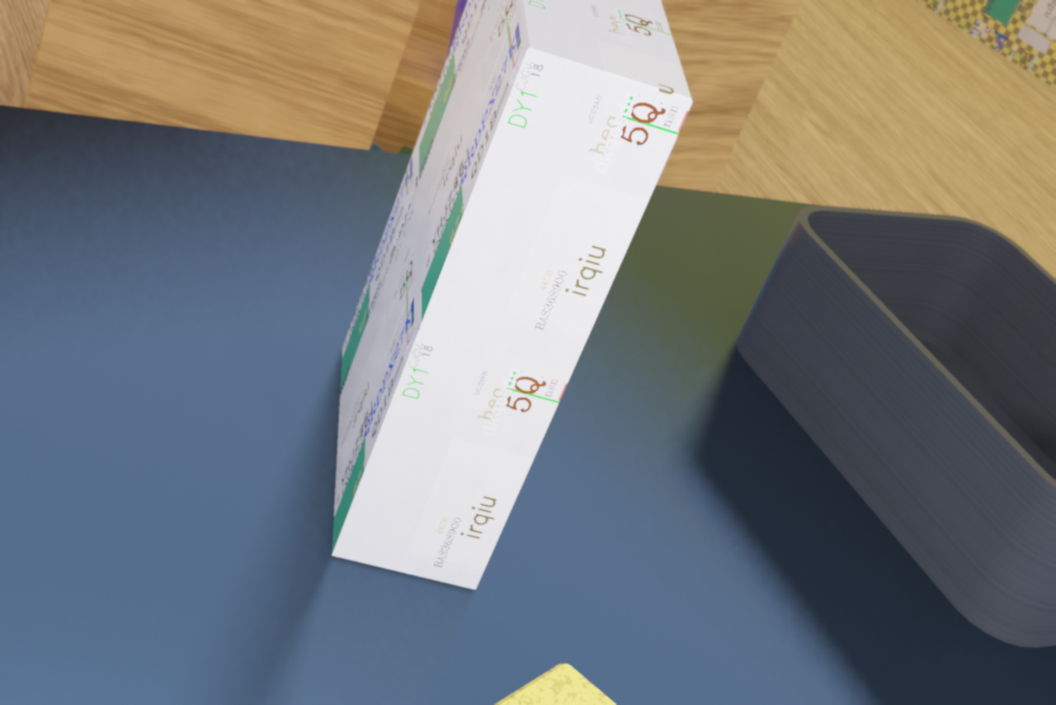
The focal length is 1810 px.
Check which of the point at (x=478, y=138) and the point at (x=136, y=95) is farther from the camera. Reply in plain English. Of the point at (x=478, y=138) and the point at (x=136, y=95), the one farther from the camera is the point at (x=136, y=95).
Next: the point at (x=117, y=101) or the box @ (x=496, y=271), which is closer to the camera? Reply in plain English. Of the box @ (x=496, y=271) and the point at (x=117, y=101), the one nearer the lens is the box @ (x=496, y=271).
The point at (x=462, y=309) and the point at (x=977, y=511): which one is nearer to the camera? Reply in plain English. Checking the point at (x=462, y=309) against the point at (x=977, y=511), the one with less depth is the point at (x=462, y=309).
